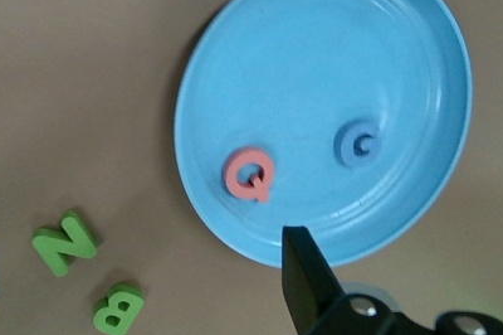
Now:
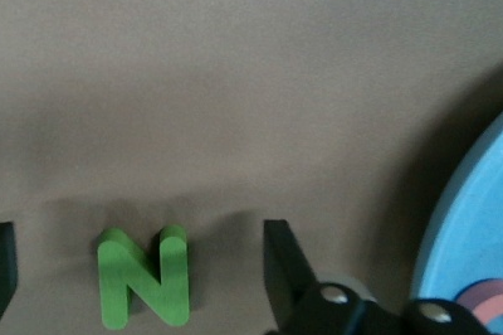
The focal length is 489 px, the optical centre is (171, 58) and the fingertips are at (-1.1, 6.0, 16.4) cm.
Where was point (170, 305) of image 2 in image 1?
[84, 249]
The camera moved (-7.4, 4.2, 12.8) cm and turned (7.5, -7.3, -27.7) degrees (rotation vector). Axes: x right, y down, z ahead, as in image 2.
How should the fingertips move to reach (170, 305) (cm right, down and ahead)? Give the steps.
Match in image 1: (84, 249)
Lens distortion: small
Without the rotation = (84, 249) rotated by (-7.5, 7.3, 27.7) degrees = (46, 267)
Parallax in x = 46 - 170 = -124 px
Pixels from centre = 46 - 171 = -125 px
Depth = (focal length × move right - pixels from centre × move ahead) / parallax = (489 × (-7.4) - (-125) × 12.8) / (-124) = (-3618.6 - (-1600)) / (-124) = -2018.6 / (-124) = 16.3 cm
Right of the camera = (x - centre x) × depth / focal length = (170 - 171) × 16.3 / 489 = 0.0 cm
Down from the camera = (y - centre y) × depth / focal length = (305 - 58) × 16.3 / 489 = 8.2 cm
Offset = (right, down, depth) - fingertips = (0.0, 8.2, 16.3) - (-1.1, 6.0, 16.4) = (1.1, 2.2, -0.1) cm
Would closing now pinch that exact spot? no
